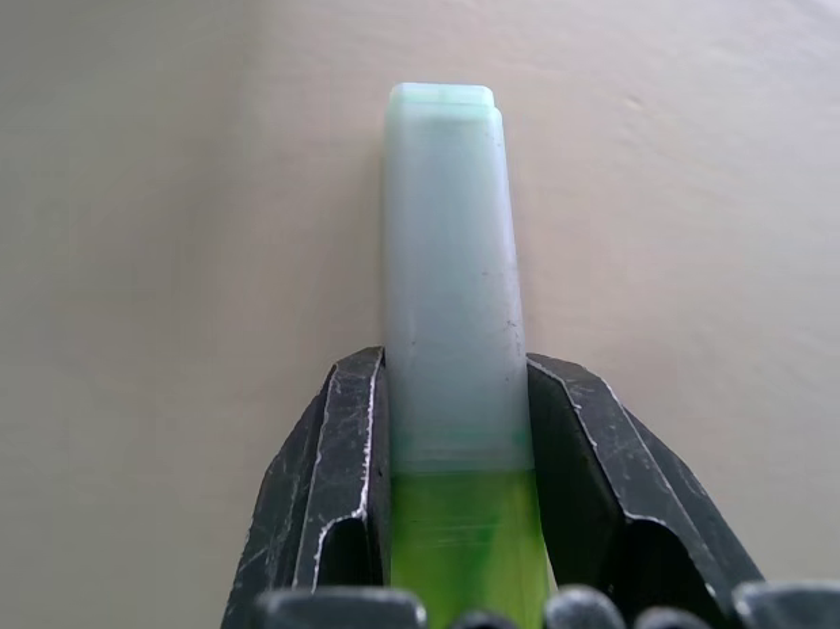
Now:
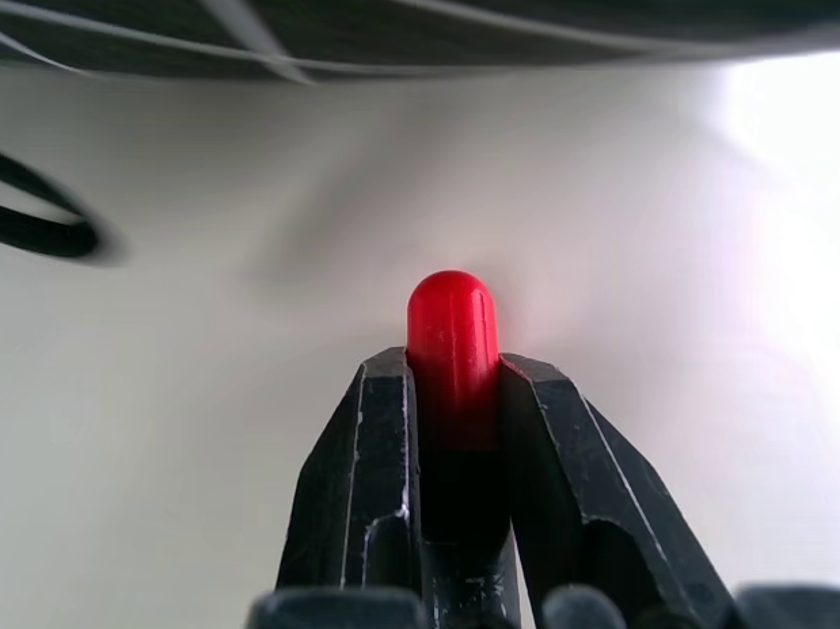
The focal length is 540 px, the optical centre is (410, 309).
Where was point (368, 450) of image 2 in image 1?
on the gripper
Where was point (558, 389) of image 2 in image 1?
on the gripper
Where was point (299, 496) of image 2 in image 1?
on the gripper
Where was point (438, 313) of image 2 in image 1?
moved
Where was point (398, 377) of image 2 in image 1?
on the gripper
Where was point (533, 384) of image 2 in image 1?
on the gripper
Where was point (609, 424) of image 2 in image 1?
on the gripper
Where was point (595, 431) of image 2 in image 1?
on the gripper
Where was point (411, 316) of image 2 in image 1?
moved
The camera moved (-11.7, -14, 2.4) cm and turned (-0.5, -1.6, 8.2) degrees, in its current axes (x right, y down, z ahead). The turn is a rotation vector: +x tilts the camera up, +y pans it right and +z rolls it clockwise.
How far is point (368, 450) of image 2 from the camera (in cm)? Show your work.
In image 1: it moves with the camera, so can't triangulate
Depth by eye: about 6.6 cm
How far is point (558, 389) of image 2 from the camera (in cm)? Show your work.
In image 1: it moves with the camera, so can't triangulate
Depth by eye: about 7.7 cm
